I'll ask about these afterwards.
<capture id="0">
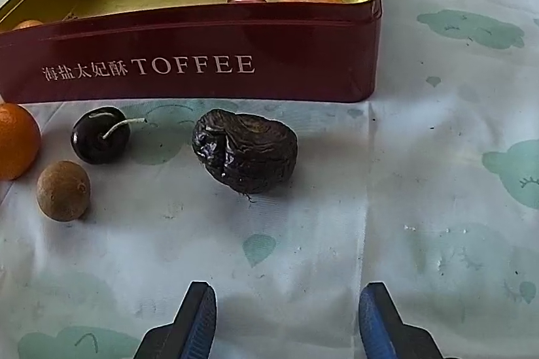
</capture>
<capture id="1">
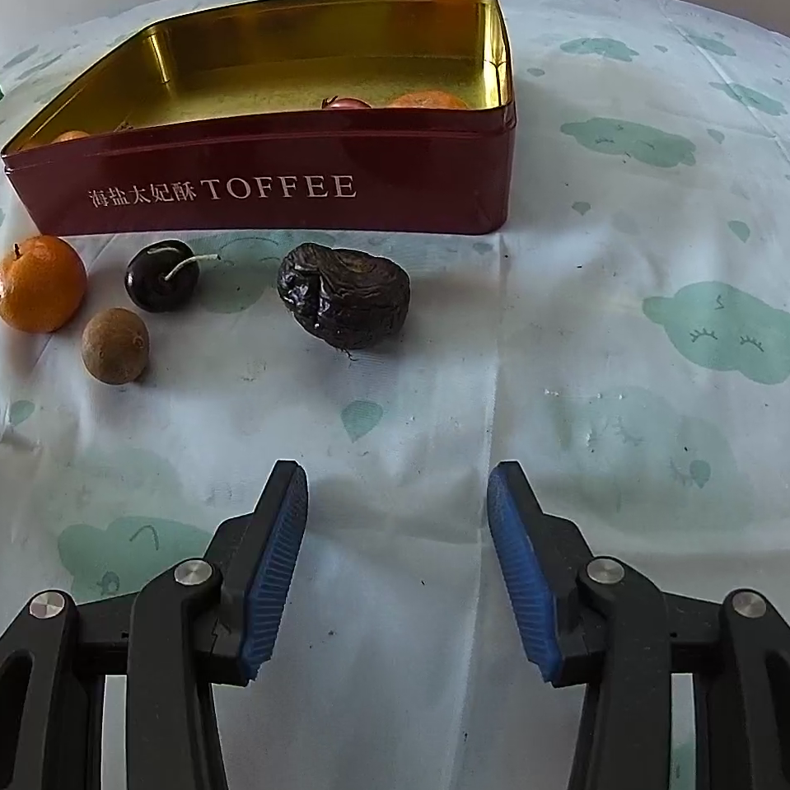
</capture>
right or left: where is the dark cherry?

Left

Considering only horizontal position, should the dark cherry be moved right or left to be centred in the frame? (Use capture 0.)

Right

